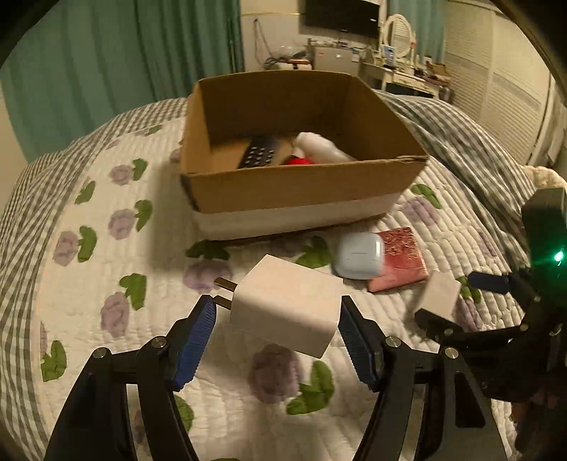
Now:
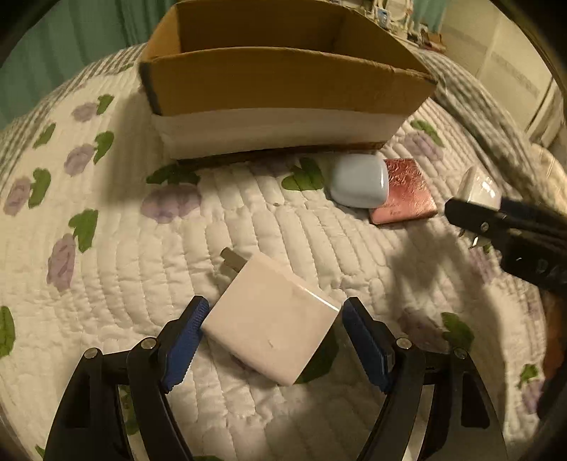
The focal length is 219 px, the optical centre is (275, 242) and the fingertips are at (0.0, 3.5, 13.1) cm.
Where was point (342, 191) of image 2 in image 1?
[344, 266]
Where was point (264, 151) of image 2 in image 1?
[281, 234]
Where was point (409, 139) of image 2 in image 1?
[409, 205]
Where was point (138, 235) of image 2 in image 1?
[183, 302]
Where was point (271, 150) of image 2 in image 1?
[287, 233]
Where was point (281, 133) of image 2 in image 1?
[294, 223]
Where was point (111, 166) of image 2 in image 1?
[153, 234]
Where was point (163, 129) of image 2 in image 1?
[200, 219]
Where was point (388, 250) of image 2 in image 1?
[381, 313]
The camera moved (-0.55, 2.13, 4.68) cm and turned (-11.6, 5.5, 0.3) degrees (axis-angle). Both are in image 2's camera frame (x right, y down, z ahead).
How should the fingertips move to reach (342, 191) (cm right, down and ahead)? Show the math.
In image 1: (344, 266)
Lens distortion: too large to triangulate
Depth ≈ 16.2 cm
Right of the camera ≈ 5.3 cm
Down from the camera ≈ -4.0 cm
Offset = (right, down, depth) - fingertips = (5.3, -4.0, 16.2) - (0.0, 3.5, 13.1) = (5.3, -7.5, 3.1) cm
Between the fingers? no
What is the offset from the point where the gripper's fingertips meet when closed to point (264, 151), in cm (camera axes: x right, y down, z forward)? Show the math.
In image 1: (281, 234)
Lens distortion: too large to triangulate
Depth ≈ 17.0 cm
Right of the camera ≈ -0.9 cm
Down from the camera ≈ -7.6 cm
Offset = (right, down, depth) - fingertips = (-0.9, -7.6, 17.0) - (0.0, 3.5, 13.1) = (-0.9, -11.1, 3.9) cm
Between the fingers? no
